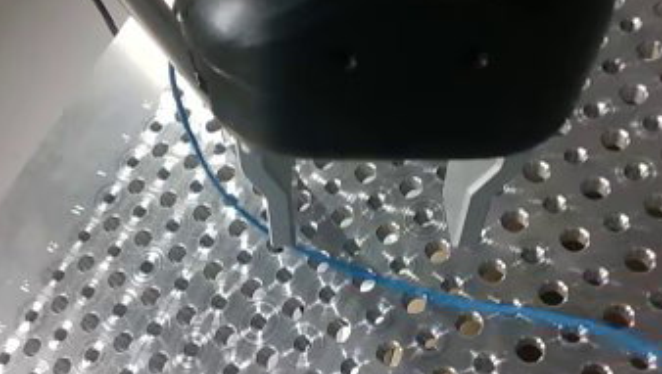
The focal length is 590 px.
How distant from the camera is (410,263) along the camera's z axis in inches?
8.32

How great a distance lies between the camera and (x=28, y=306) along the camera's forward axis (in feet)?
0.846

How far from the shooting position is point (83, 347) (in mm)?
239

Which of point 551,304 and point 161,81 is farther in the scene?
point 161,81

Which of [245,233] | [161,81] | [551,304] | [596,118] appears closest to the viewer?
[551,304]

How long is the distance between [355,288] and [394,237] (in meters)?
0.024

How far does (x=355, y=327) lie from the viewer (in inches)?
8.17

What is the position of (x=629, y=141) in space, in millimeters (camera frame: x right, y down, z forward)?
(103, -15, 207)

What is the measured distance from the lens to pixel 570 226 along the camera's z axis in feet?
0.654

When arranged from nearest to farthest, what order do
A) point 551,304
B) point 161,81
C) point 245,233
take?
1. point 551,304
2. point 245,233
3. point 161,81

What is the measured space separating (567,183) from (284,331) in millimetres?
113

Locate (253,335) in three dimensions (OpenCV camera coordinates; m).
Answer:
(-0.029, 0.055, 0.219)

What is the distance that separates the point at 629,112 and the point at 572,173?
30 millimetres

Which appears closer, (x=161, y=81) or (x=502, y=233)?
(x=502, y=233)

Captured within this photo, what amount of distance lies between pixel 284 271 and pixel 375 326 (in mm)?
43

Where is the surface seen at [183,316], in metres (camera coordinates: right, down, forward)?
(-0.058, 0.051, 0.233)

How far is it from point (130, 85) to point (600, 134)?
0.218 metres

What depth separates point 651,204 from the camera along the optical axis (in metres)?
0.197

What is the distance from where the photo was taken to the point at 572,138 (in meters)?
0.214

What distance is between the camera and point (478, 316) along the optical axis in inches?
7.69

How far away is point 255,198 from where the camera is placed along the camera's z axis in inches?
9.69

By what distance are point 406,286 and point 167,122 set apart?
143 mm

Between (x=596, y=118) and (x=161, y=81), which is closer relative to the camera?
(x=596, y=118)
